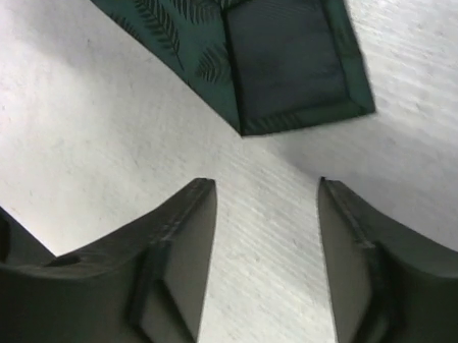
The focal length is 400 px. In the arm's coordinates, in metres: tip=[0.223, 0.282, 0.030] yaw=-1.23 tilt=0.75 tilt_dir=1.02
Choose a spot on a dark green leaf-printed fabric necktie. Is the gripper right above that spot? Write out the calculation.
Dark green leaf-printed fabric necktie: at (243, 13)
Where the gripper would land: (292, 158)
Error right in the image ~ -0.023 m
Error up in the image ~ 0.059 m
Image right, in the arm's axes = (cos(yaw), sin(yaw)) = (cos(-1.23), sin(-1.23)) = (0.334, -0.942)
Image up, in the arm's axes = (-sin(yaw), cos(yaw)) = (0.942, 0.334)
Move = error right * image right + error up * image up = -0.023 * (0.334, -0.942) + 0.059 * (0.942, 0.334) = (0.048, 0.041) m
Target = tip + move = (0.223, 0.282) + (0.048, 0.041) = (0.271, 0.323) m
Distance to move = sqrt(0.048**2 + 0.041**2) = 0.063 m
Lined up (within 0.02 m)? 0.063 >= 0.02, so no
